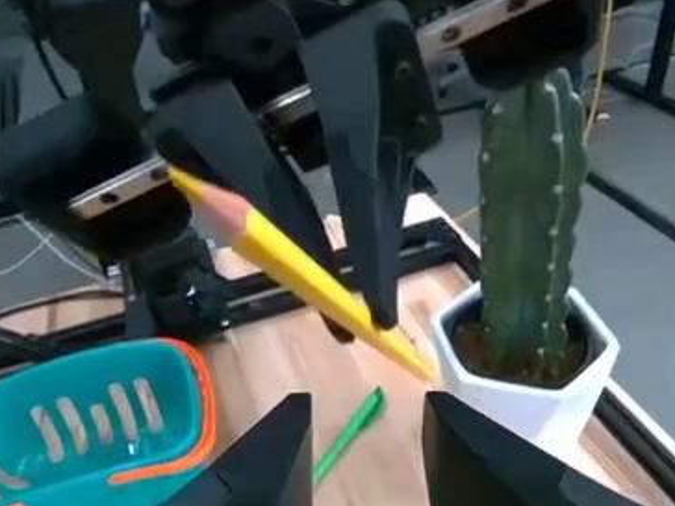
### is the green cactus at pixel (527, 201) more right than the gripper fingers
yes

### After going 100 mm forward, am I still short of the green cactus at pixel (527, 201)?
yes

